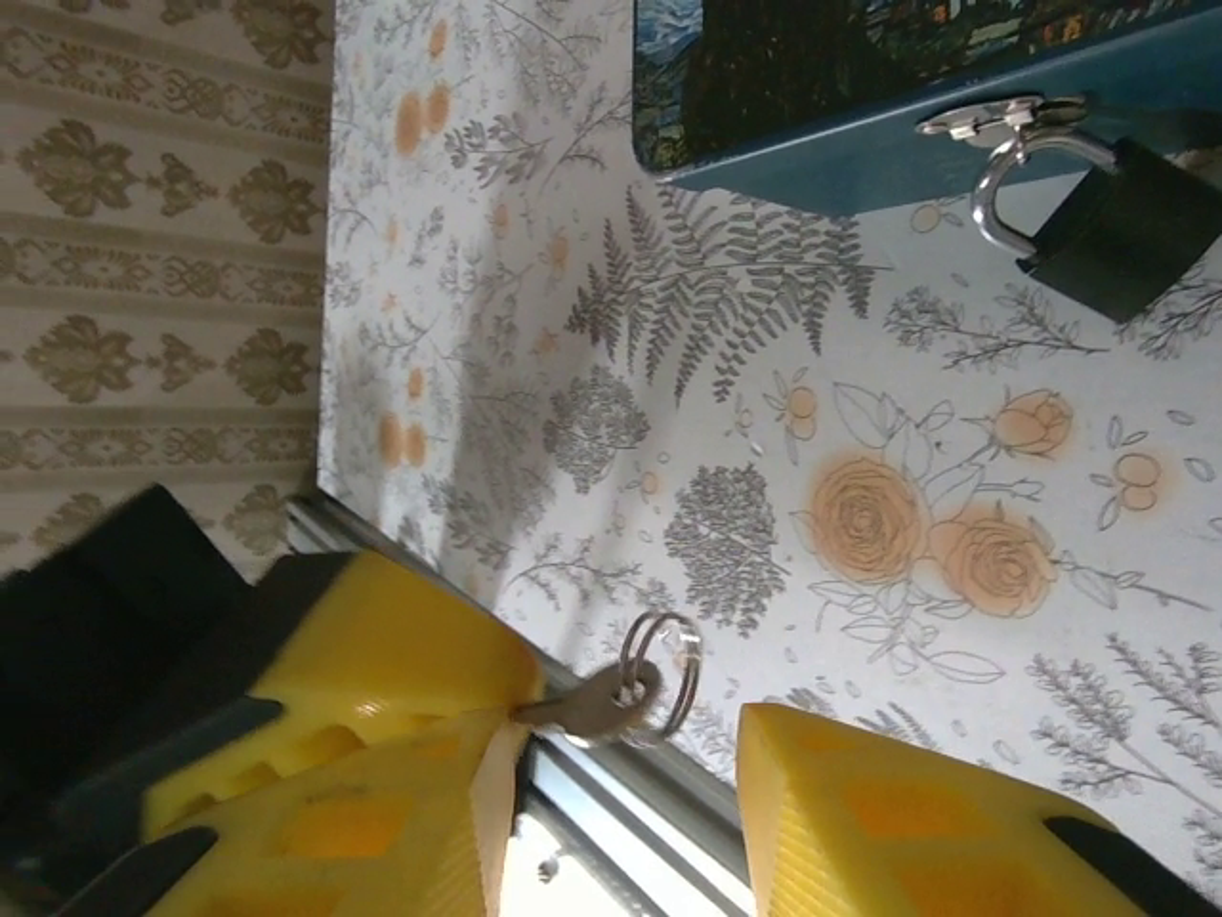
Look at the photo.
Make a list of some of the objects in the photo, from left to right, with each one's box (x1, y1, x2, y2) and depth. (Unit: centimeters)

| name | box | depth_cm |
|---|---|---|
| patterned curtain | [0, 0, 330, 575] | 58.2 |
| blue metal box | [634, 0, 1222, 216] | 15.2 |
| black padlock | [972, 126, 1222, 323] | 15.3 |

